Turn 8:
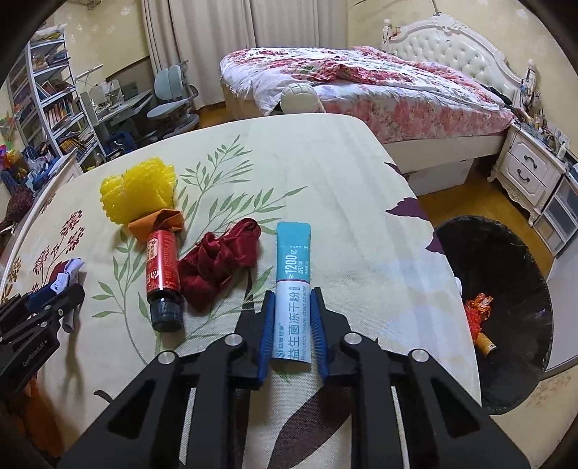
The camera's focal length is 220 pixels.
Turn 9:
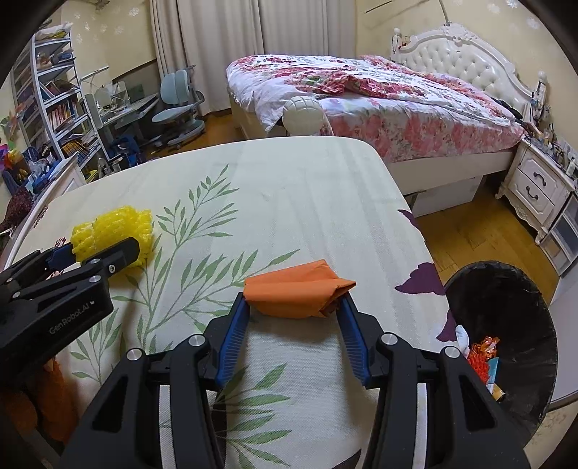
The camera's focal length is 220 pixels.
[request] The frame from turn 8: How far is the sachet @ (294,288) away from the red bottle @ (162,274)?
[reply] The distance is about 7.9 centimetres.
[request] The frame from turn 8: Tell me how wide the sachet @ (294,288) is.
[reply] Just about 1.9 centimetres.
